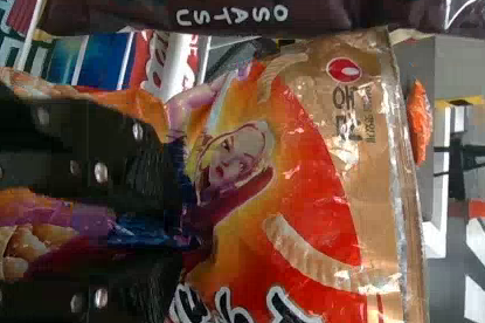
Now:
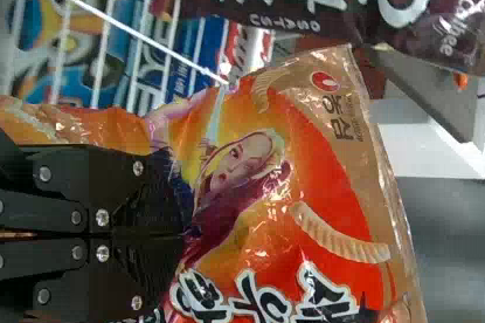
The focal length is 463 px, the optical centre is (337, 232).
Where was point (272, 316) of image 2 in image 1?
moved
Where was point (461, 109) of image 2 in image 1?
[418, 186]
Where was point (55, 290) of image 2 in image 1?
on the gripper
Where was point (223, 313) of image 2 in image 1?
moved
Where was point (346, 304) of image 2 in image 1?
moved
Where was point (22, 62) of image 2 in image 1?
out of view
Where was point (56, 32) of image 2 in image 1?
out of view
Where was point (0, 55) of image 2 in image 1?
out of view
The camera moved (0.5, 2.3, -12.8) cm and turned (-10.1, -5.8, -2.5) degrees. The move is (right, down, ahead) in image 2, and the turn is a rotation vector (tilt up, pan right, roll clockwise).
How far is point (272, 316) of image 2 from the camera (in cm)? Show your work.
Match in image 1: it moved, so can't triangulate
Depth: about 18.5 cm
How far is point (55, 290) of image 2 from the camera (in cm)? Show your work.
Match in image 1: it moves with the camera, so can't triangulate
Depth: about 11.6 cm
